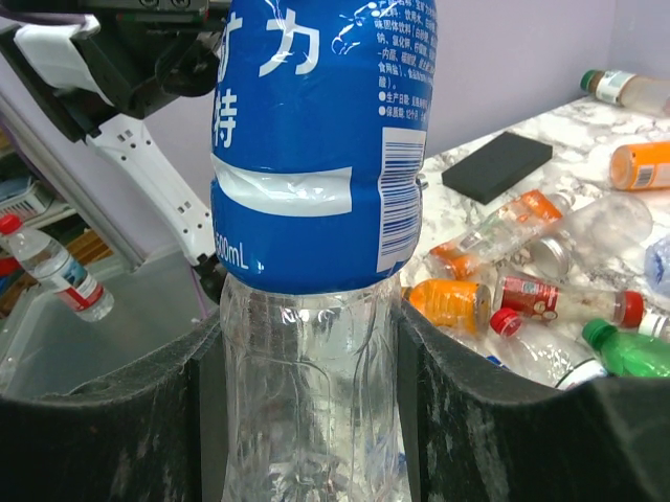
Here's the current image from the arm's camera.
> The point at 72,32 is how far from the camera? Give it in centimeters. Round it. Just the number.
31
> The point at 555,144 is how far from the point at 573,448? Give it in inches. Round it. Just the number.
32
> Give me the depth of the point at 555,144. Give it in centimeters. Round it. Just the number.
72
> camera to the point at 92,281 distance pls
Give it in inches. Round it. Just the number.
29
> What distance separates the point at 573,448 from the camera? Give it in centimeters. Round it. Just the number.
3
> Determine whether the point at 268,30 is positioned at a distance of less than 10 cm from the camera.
yes
